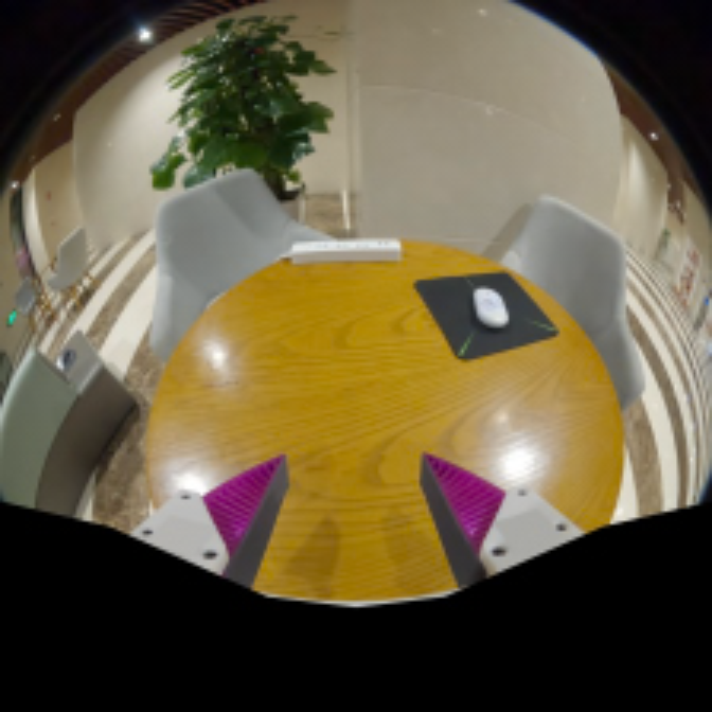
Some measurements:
pixel (487, 383)-pixel (421, 138) closer to camera ... pixel (487, 383)
distance between pixel (421, 138) and pixel (427, 319) ... 29 in
distant one of pixel (497, 462), pixel (427, 319) ... pixel (427, 319)
